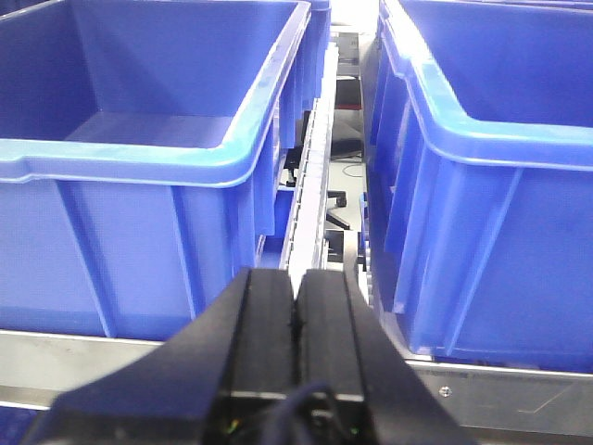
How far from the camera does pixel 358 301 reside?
0.101m

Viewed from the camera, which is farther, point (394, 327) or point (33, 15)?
point (33, 15)

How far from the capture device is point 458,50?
0.533m

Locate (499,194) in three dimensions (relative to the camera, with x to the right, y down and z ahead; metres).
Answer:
(0.108, -0.004, 0.233)

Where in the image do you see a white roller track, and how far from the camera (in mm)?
[310, 185], 543 mm

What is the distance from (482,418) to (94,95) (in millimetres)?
625

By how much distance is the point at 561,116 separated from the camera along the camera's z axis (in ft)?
1.801

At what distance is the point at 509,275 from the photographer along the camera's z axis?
266 millimetres

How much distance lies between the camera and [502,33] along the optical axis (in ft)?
1.742

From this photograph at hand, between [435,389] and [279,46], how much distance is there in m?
0.284

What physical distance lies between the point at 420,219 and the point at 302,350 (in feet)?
0.689

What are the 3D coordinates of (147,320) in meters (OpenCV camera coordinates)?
(-0.098, 0.084, 0.325)

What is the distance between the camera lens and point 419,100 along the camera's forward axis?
258 millimetres

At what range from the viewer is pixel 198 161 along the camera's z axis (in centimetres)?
22.4

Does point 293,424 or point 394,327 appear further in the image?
point 394,327

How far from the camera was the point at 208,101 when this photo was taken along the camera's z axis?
2.171 ft

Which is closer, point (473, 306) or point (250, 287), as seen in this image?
point (250, 287)

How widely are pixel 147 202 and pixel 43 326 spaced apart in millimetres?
157
